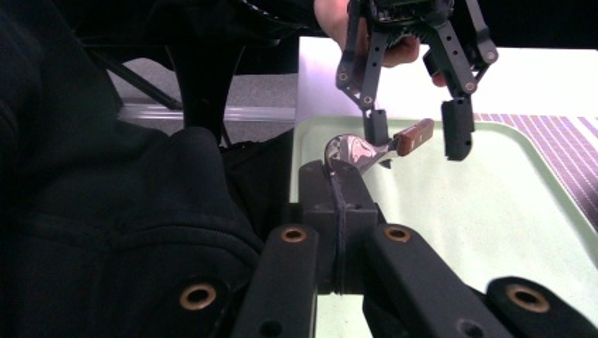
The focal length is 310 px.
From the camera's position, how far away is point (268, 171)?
40.2cm

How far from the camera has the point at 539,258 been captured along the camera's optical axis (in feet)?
0.84

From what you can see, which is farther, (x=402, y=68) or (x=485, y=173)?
(x=402, y=68)

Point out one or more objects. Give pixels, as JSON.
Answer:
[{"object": "bowl", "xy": [353, 149]}]

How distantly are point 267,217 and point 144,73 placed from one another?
1.64 metres

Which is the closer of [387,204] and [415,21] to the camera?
[415,21]

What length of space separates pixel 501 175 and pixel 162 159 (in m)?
0.35

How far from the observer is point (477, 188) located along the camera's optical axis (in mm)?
307

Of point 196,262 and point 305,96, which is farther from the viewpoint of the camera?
point 305,96

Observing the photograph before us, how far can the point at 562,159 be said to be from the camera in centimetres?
33.7

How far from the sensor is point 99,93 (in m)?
0.30

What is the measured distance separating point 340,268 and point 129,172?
27.9 cm

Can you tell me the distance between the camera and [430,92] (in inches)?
16.66

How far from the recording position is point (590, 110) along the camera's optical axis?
1.298ft

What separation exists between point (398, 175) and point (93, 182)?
290 mm

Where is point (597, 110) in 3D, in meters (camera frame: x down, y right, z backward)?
(-0.077, 0.389, -0.396)

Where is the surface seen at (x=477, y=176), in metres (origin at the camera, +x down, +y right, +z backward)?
(0.007, 0.187, -0.318)

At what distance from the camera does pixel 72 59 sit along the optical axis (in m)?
0.27
